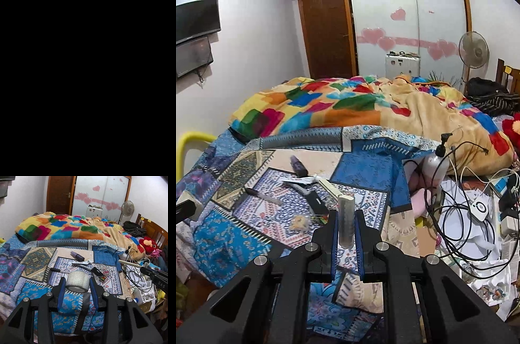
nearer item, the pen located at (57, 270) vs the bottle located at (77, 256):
the pen
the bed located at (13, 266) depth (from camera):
10.5 in
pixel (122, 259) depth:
20.0 in
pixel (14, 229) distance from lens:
36.9 in
